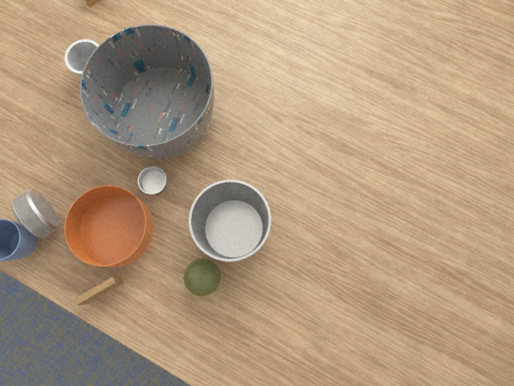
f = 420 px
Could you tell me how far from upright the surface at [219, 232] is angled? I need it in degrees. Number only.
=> 90
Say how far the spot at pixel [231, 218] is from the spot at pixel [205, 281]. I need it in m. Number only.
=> 0.14
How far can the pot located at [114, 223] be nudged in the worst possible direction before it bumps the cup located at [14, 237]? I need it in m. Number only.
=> 0.07
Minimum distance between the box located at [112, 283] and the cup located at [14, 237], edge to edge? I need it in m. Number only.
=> 0.12
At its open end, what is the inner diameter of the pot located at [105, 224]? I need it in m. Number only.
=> 0.14
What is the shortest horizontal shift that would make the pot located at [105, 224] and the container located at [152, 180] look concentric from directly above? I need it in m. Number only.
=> 0.11
